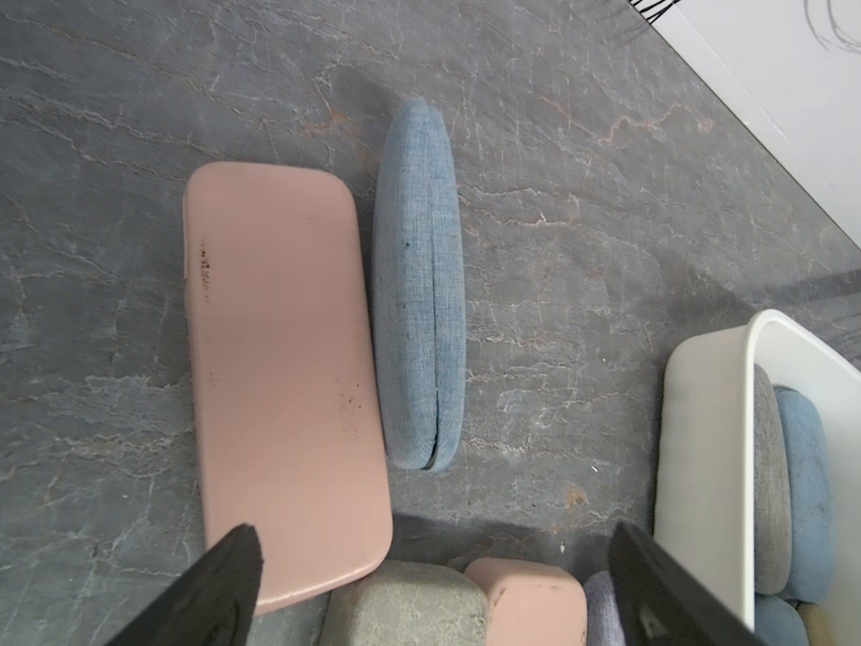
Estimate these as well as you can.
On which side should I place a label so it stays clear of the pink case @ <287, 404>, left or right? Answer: Right
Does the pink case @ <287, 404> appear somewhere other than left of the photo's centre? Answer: No
